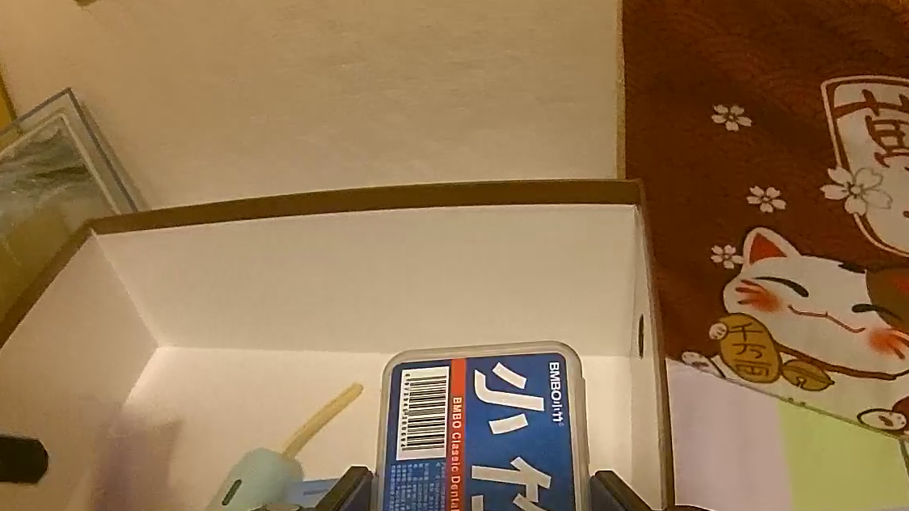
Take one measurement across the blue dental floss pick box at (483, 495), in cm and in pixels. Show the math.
Physical span ≈ 4.6 cm
Endpoints: (375, 497), (585, 494)
Span in pixels = √((585 − 375)² + (497 − 494)²) = 210 px
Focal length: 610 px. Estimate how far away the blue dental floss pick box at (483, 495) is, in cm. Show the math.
Depth = focal length × physical span / span in pixels = 610 × 4.6 / 210 = 13.4 cm
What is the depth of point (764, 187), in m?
0.242
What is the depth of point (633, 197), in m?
0.269
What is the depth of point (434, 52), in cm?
40.6
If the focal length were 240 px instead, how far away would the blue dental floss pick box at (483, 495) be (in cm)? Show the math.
Depth = focal length × physical span / span in pixels = 240 × 4.6 / 210 = 5.3 cm
